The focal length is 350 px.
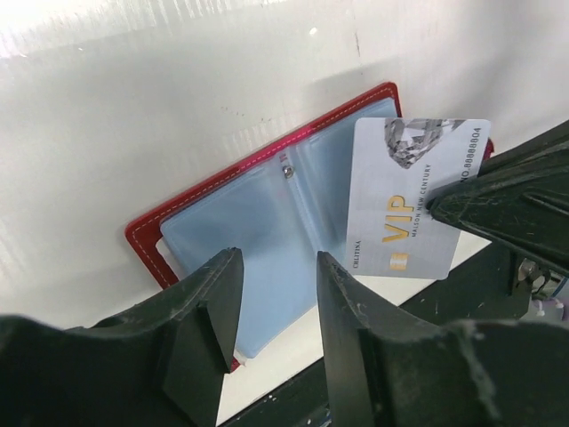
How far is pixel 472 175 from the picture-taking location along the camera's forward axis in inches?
6.01

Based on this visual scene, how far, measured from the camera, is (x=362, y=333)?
0.063 m

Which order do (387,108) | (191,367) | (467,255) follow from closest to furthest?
(191,367), (387,108), (467,255)

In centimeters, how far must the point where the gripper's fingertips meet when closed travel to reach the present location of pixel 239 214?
3.3

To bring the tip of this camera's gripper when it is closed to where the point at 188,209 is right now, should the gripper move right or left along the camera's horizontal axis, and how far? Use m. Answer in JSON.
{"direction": "left", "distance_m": 0.041}

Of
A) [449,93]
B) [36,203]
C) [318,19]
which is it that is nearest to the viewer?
[36,203]

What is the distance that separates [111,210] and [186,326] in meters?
0.092

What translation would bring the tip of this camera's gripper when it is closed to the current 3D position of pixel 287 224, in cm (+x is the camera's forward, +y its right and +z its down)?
(3.7, 0.4, -1.2)

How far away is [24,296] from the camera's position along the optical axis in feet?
0.453

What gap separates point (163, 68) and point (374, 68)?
11.0 centimetres

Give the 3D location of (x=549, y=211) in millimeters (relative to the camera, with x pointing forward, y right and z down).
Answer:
(144, 109, -2)

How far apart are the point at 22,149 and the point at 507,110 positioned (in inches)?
11.60

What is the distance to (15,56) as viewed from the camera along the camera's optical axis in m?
0.113

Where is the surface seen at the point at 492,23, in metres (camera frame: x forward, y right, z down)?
(0.218, 0.129, -0.123)

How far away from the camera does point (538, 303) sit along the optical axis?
0.405m

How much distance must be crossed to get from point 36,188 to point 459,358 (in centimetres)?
14.8

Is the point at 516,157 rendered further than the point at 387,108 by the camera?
No

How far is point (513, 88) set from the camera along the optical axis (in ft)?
0.822

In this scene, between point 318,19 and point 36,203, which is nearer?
point 36,203

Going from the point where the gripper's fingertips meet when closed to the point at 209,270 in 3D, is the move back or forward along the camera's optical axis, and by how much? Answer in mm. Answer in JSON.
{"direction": "back", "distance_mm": 38}

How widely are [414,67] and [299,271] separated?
13.5cm

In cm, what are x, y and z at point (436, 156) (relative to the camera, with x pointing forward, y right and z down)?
(14.9, 6.4, -2.6)

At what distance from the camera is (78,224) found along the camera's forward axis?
0.139 metres

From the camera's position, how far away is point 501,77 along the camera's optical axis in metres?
0.240

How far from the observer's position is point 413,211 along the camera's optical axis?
16.3 centimetres

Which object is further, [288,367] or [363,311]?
[288,367]

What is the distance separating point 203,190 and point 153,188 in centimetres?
2.2
